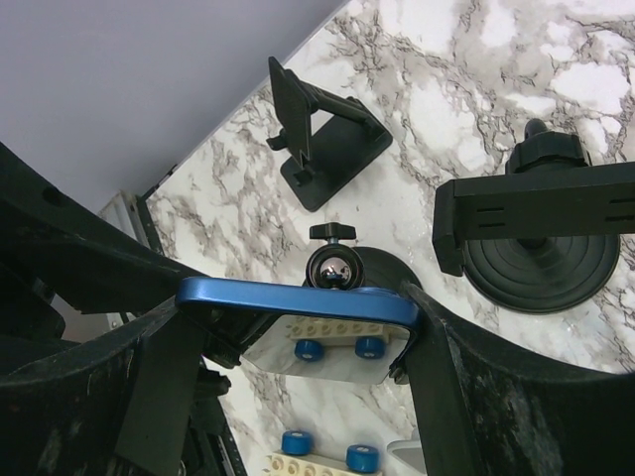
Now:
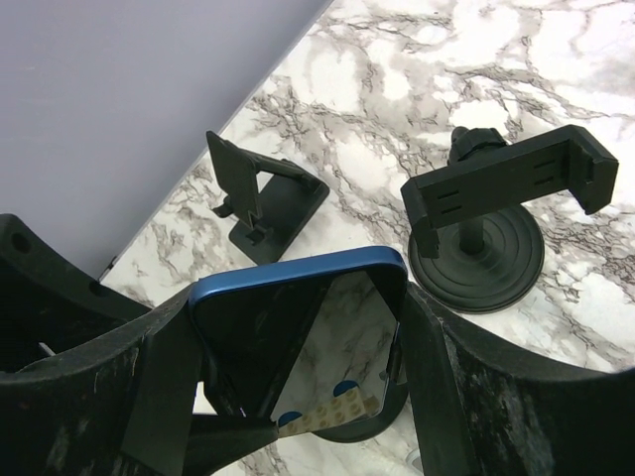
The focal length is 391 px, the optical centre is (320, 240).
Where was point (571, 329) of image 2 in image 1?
[617, 356]
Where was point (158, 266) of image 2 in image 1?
[210, 183]
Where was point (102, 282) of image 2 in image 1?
[159, 188]
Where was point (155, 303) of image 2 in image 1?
[202, 219]
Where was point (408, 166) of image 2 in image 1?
[486, 130]
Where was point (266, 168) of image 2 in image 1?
[326, 107]
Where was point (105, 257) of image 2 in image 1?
[167, 163]
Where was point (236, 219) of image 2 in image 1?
[289, 154]
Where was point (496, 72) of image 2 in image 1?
[632, 29]
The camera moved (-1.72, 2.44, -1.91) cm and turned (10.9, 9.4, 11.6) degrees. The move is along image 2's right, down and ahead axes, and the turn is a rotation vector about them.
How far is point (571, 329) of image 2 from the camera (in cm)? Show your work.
In image 1: (617, 356)
Lens distortion: small
With the camera's turn undone = (617, 356) rotated by (-10.9, -9.4, -11.6) degrees = (563, 369)
Shift in y = 369 - 329 = 40 px
Pixels from centre = 369 - 240 = 129 px
Depth = (focal length · move down - pixels from centre · move ahead) / shift = (391 · 2.44 - 129 · (-1.91)) / 40 = (954.04 - (-246.39)) / 40 = 1200.43 / 40 = 30.0 cm
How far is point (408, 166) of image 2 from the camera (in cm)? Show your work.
In image 1: (486, 130)
Lens distortion: small
With the camera's turn undone = (486, 130) rotated by (-10.9, -9.4, -11.6) degrees = (394, 188)
Shift in y = 188 - 166 = 22 px
Pixels from centre = 188 - 240 = -52 px
Depth = (focal length · move down - pixels from centre · move ahead) / shift = (391 · 2.44 - (-52) · (-1.91)) / 22 = (954.04 - 99.32) / 22 = 854.72 / 22 = 38.9 cm
